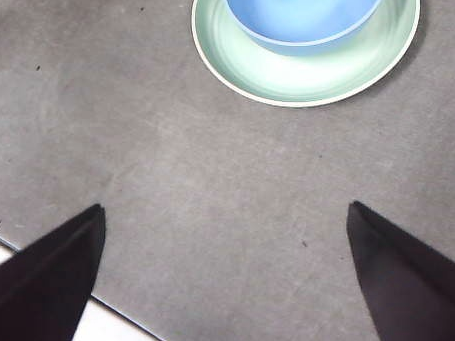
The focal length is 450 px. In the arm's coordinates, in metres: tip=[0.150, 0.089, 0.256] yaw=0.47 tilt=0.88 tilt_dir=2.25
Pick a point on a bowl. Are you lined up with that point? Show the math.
Bowl: pixel (299, 8)
Where the gripper would land, going straight down: (303, 299)
Gap right in the image ≈ 0.015 m
Gap up in the image ≈ 0.253 m
Image right, in the arm's axes = (cos(yaw), sin(yaw)) = (cos(0.47), sin(0.47)) = (0.892, 0.453)
Image up, in the arm's axes = (-sin(yaw), cos(yaw)) = (-0.453, 0.892)
Move = gap right × image right + gap up × image up = 0.015 × (0.892, 0.453) + 0.253 × (-0.453, 0.892) = (-0.101, 0.232) m
Goal = tip + move = (0.150, 0.089) + (-0.101, 0.232) = (0.049, 0.321) m
Length of the move = √((-0.101)² + 0.232²) = 0.253 m
Lined up (within 0.02 m)? 0.253 ≥ 0.02, so no
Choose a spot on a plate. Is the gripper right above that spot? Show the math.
Plate: pixel (270, 78)
Where the gripper would land, going straight down: (303, 299)
Gap right in the image ≈ -0.015 m
Gap up in the image ≈ 0.180 m
Image right, in the arm's axes = (cos(yaw), sin(yaw)) = (cos(0.47), sin(0.47)) = (0.892, 0.453)
Image up, in the arm's axes = (-sin(yaw), cos(yaw)) = (-0.453, 0.892)
Move = gap right × image right + gap up × image up = -0.015 × (0.892, 0.453) + 0.180 × (-0.453, 0.892) = (-0.095, 0.154) m
Goal = tip + move = (0.150, 0.089) + (-0.095, 0.154) = (0.055, 0.243) m
Length of the move = √((-0.095)² + 0.154²) = 0.181 m
Lined up (within 0.02 m)? 0.181 ≥ 0.02, so no
